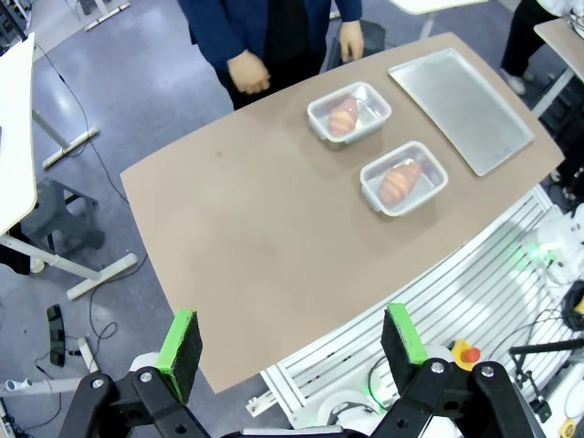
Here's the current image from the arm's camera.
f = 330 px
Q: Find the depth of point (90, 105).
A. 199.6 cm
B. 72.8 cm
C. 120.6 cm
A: A. 199.6 cm
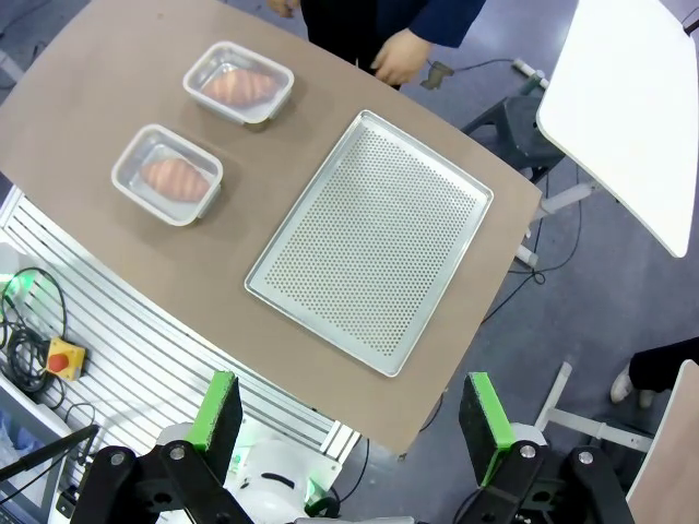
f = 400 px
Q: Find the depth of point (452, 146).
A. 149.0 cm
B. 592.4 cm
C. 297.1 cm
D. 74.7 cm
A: D. 74.7 cm
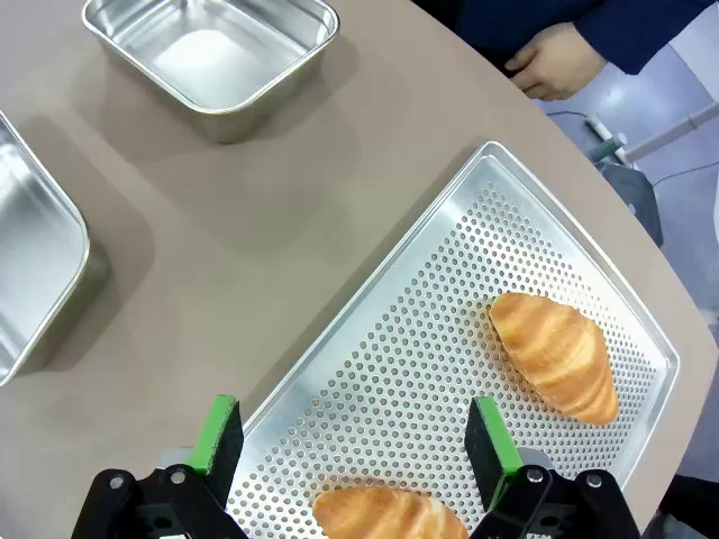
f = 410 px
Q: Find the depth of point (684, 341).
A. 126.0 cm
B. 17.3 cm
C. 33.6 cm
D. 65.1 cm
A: C. 33.6 cm
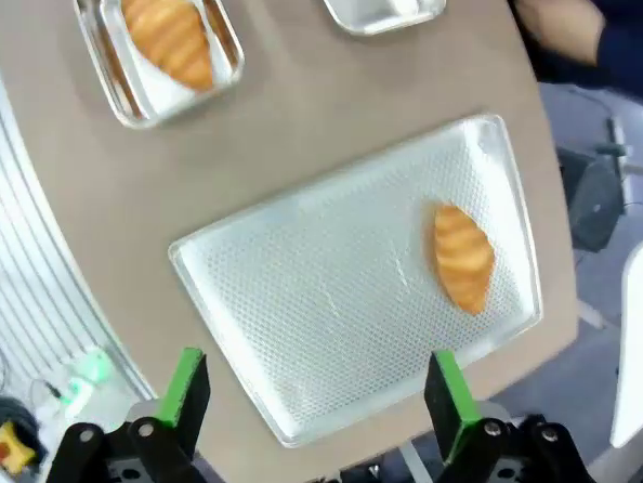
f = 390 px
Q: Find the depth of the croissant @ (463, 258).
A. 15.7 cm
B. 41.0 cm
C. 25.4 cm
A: B. 41.0 cm
